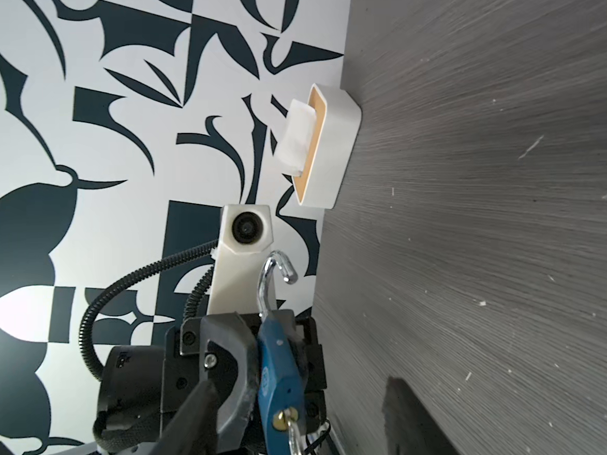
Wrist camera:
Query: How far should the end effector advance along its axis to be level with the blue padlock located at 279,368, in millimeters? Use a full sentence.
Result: The approach depth from the fingertips to the blue padlock located at 279,368 is about 32mm.
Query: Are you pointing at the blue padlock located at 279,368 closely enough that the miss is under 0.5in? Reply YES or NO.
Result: NO.
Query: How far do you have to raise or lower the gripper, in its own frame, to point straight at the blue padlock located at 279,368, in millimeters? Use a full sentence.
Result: The up/down move of the end effector in its own frame that lines it up with the blue padlock located at 279,368 is 28mm down.
